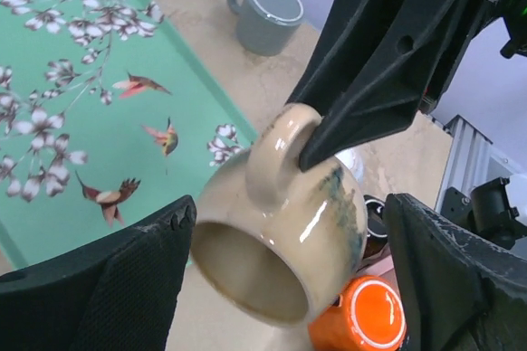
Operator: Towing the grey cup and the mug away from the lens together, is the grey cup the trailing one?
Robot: no
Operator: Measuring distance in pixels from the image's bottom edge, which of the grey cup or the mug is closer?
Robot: the mug
